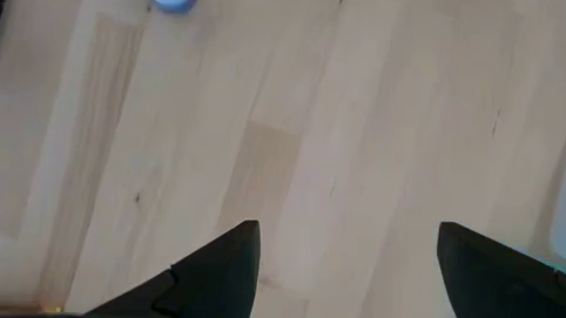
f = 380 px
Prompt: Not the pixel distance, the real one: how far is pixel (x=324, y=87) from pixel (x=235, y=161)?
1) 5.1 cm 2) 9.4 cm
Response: 2)

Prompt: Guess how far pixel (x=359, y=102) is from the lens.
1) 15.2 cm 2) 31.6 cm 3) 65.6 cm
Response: 2)

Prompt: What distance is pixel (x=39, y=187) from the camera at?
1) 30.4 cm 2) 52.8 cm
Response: 1)

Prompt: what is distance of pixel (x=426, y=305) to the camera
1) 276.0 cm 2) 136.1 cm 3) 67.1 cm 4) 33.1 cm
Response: 4)

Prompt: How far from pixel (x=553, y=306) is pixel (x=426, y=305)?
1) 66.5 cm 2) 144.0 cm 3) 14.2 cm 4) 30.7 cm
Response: 4)

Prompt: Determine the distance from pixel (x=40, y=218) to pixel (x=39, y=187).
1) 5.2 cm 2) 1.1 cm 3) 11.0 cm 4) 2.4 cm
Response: 4)

